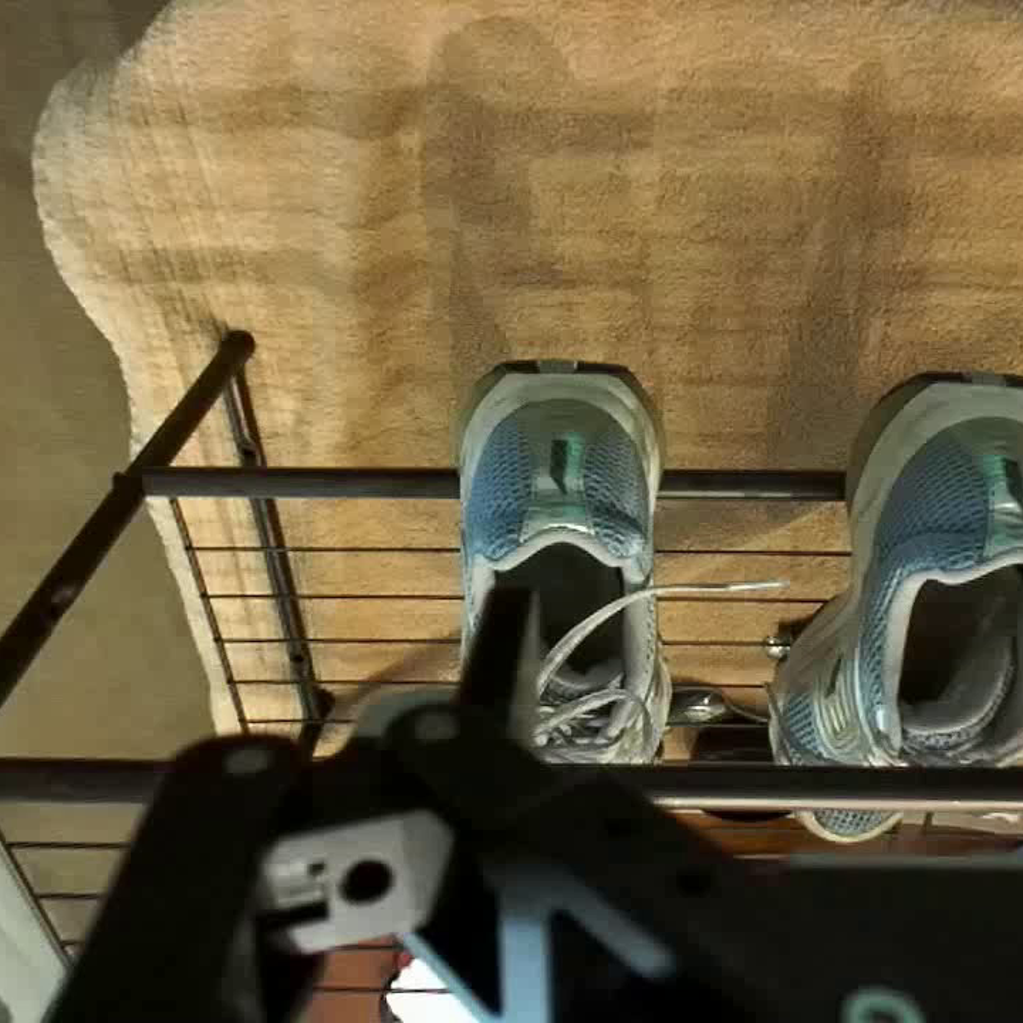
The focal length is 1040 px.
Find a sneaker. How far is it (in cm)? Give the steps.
Position in the image: (560, 424)
Endpoints: (462, 565), (653, 560)
Apparent size = √((653 - 462)² + (565 - 560)²) = 191 px
Physical size ≈ 7.0 cm
Distance from the camera = focal length · physical size / apparent size = 1040 · 7.0 / 191 = 38.1 cm
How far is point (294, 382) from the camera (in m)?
0.607
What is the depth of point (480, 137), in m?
0.522
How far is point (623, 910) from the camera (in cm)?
8.2
